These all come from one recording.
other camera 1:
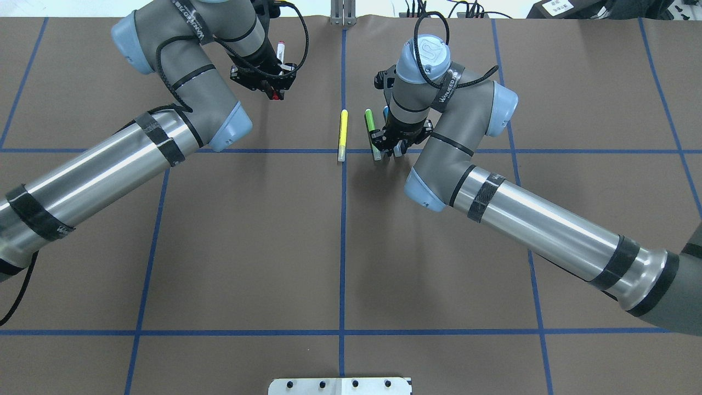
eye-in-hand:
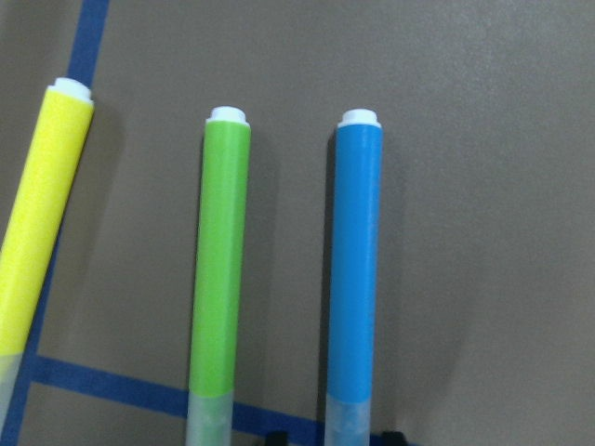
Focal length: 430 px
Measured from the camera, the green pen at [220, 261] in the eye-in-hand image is 14.5 centimetres away.
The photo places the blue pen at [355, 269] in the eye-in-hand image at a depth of 14.3 centimetres.
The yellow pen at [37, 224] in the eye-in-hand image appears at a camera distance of 14.6 centimetres.
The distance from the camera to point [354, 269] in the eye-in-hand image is 14.3 centimetres.
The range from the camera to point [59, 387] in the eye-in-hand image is 15.7 centimetres.
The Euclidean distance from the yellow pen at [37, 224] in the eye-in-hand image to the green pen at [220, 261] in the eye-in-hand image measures 6.4 centimetres.
